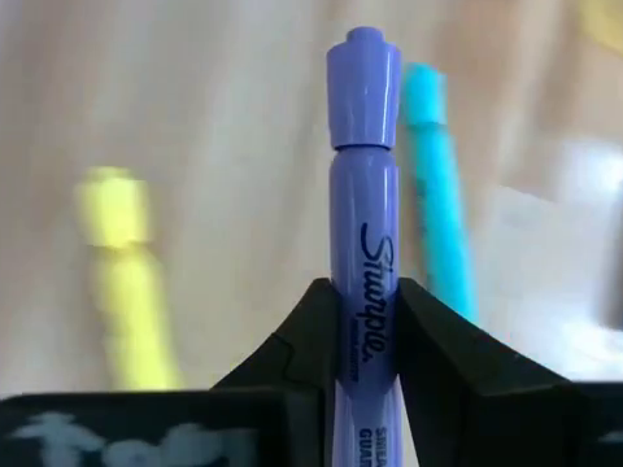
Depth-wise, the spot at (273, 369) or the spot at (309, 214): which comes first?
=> Looks like the spot at (273, 369).
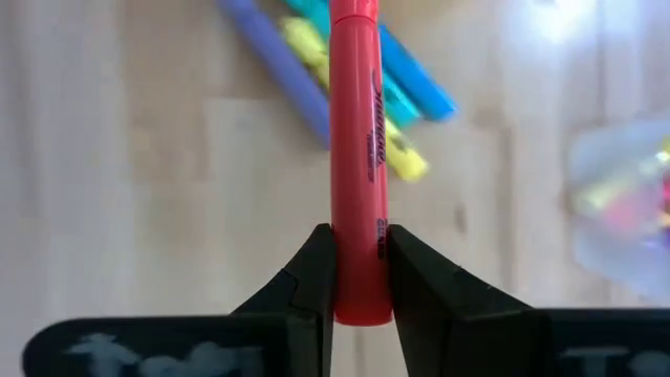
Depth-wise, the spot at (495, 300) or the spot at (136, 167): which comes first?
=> Looks like the spot at (495, 300).
